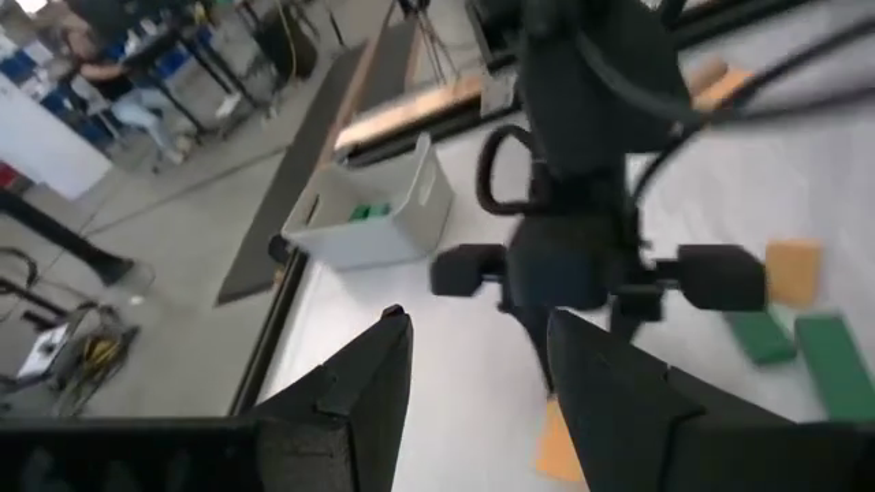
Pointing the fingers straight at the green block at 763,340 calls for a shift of 0.20 m to the right and 0.10 m down.
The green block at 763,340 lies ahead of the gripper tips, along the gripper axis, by 0.16 m.
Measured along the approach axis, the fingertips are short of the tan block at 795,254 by 0.20 m.
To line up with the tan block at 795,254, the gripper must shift right.
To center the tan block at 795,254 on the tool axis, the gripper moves 0.24 m to the right and 0.05 m down.
